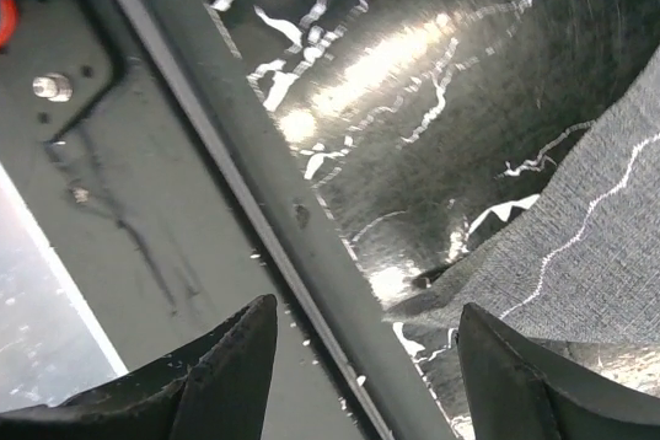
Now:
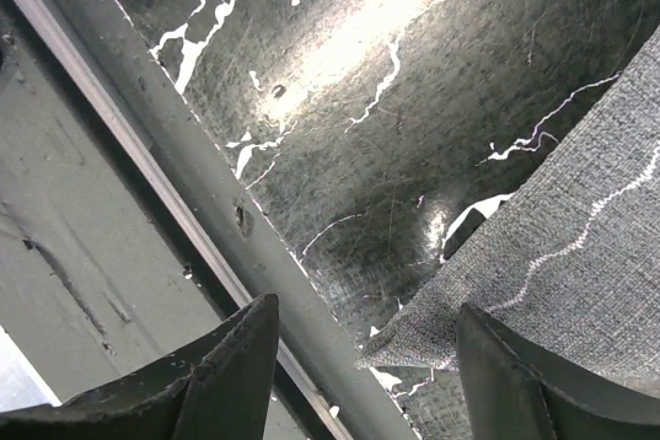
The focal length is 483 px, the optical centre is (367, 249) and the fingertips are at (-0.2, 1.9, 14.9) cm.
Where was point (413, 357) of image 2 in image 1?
[435, 328]
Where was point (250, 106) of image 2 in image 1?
[324, 124]
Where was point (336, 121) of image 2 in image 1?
[391, 139]
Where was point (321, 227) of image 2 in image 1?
[371, 220]
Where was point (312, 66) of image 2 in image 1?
[377, 98]
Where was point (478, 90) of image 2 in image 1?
[500, 124]
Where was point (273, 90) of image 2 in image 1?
[344, 113]
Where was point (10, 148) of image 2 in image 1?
[117, 144]
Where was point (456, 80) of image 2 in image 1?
[485, 116]
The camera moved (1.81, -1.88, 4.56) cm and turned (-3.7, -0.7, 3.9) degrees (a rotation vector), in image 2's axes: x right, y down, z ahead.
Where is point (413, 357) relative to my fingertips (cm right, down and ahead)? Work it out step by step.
In image 1: (435, 328)
Lens distortion: small
Without the rotation = (435, 328) rotated by (3.7, 0.7, -3.9) degrees = (445, 291)
Shift in y = 291 - 357 = -66 px
Pixels from centre = 291 - 249 = 42 px
Depth = (focal length * move down - pixels from centre * move ahead) / shift = (483 * (-1.88) - 42 * 4.56) / (-66) = (-908.04 - 191.52) / (-66) = -1099.56 / (-66) = 16.7 cm
Right of the camera = (x - centre x) * depth / focal length = (413 - 367) * 16.7 / 483 = 1.6 cm
Down from the camera = (y - centre y) * depth / focal length = (357 - 249) * 16.7 / 483 = 3.7 cm
From the fingertips = (right, down, depth) - fingertips = (1.6, 3.7, 16.7) - (-0.2, 1.9, 14.9) = (1.8, 1.8, 1.8) cm
If I closed now, would that point be between the fingertips? no
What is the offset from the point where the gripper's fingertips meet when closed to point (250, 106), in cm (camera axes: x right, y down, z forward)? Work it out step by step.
In image 1: (324, 124)
Lens distortion: small
Without the rotation = (324, 124) rotated by (3.7, 0.7, -3.9) degrees = (320, 93)
Shift in x = 320 - 250 = 70 px
Pixels from centre = 320 - 367 = -47 px
Depth = (focal length * move right - pixels from centre * move ahead) / shift = (483 * 1.81 - (-47) * 4.56) / 70 = (874.23 - (-214.32)) / 70 = 1088.55 / 70 = 15.6 cm
Right of the camera = (x - centre x) * depth / focal length = (250 - 367) * 15.6 / 483 = -3.8 cm
Down from the camera = (y - centre y) * depth / focal length = (106 - 249) * 15.6 / 483 = -4.6 cm
From the fingertips = (right, down, depth) - fingertips = (-3.8, -4.6, 15.6) - (-0.2, 1.9, 14.9) = (-3.6, -6.5, 0.7) cm
If I closed now, would that point be between the fingertips? no
